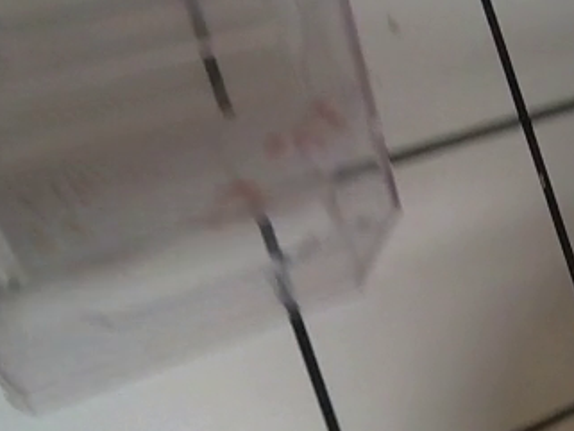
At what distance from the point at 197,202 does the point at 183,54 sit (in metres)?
0.04

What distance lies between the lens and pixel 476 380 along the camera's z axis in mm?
224

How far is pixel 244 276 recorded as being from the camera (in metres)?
0.21

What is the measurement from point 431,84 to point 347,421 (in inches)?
4.42

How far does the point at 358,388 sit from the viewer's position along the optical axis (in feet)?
0.70

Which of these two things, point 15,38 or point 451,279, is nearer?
point 15,38

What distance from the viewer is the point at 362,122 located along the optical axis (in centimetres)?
22.7

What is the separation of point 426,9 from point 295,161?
71 mm

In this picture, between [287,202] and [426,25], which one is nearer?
[287,202]

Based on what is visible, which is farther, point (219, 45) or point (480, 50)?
point (480, 50)

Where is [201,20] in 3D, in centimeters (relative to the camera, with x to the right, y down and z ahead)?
(-2.5, -5.8, 21.8)

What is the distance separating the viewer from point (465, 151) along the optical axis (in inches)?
9.23

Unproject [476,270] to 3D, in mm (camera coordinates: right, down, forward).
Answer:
(63, 18, 230)

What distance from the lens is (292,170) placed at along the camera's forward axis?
0.22 meters

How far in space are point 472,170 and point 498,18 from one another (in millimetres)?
55

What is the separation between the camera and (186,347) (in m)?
0.20

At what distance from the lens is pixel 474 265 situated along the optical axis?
23.0 centimetres

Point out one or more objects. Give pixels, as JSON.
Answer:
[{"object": "clear plastic tray", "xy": [117, 140]}]
